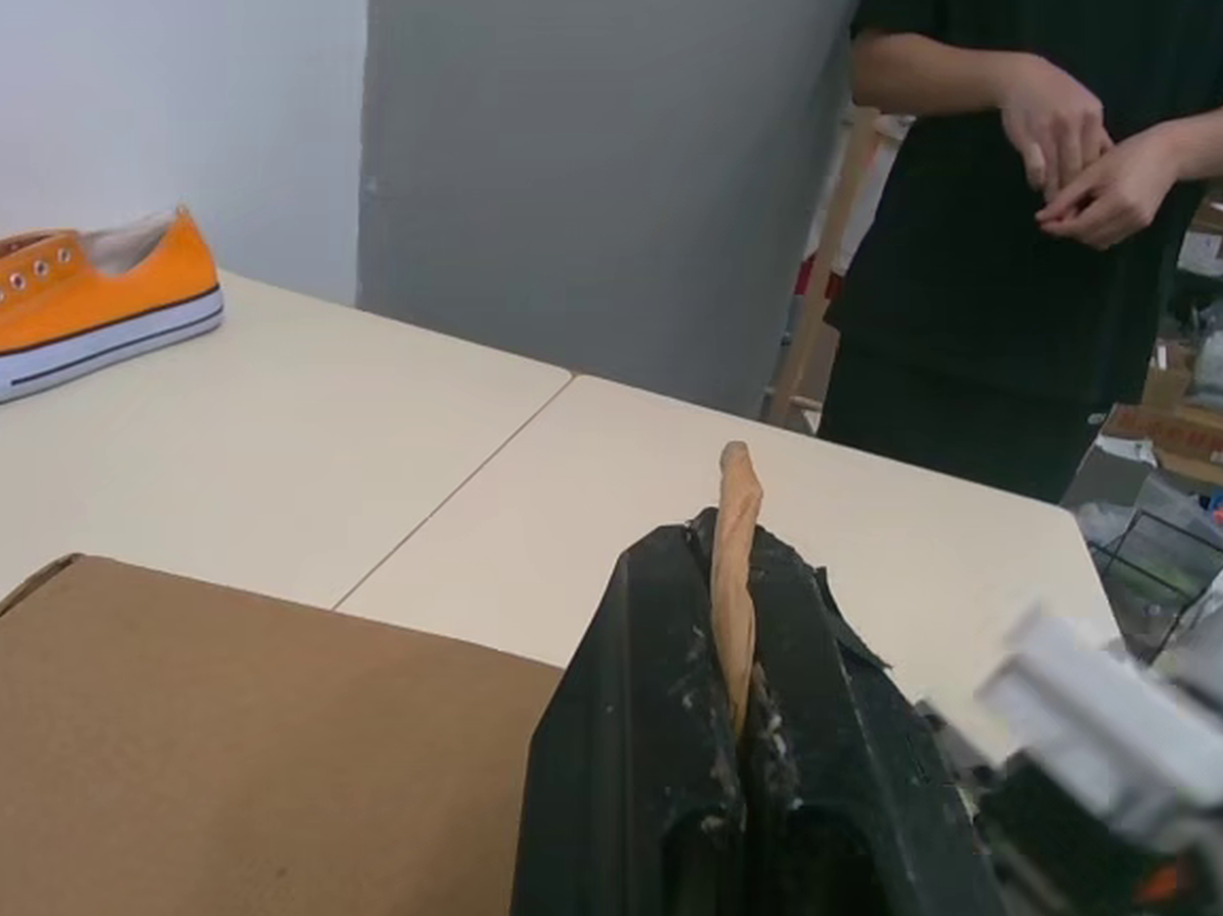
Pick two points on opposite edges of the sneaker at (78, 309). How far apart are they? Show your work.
Actual span: about 8.6 cm
Opposite edges: (59, 233), (94, 370)
Span in the image = sqrt((94 - 59)^2 + (370 - 233)^2) = 141 px
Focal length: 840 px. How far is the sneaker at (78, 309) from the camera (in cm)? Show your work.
Depth = focal length * actual span / span in the image = 840 * 8.6 / 141 = 51.2 cm
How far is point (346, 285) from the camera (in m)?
0.949
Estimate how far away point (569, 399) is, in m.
0.605
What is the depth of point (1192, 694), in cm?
21.5
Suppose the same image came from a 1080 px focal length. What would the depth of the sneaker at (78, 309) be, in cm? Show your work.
Depth = focal length * actual span / span in the image = 1080 * 8.6 / 141 = 65.9 cm
